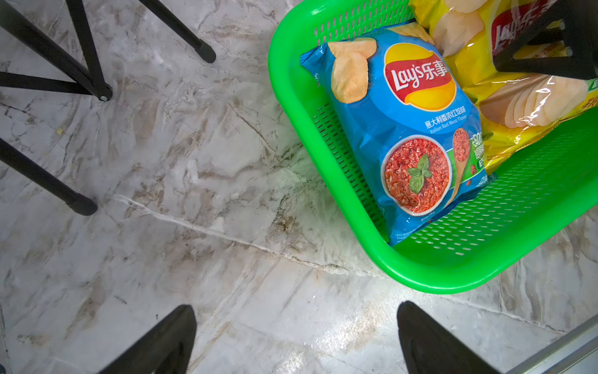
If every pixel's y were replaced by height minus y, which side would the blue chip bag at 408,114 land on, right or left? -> Right
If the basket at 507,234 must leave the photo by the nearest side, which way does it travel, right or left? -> Right
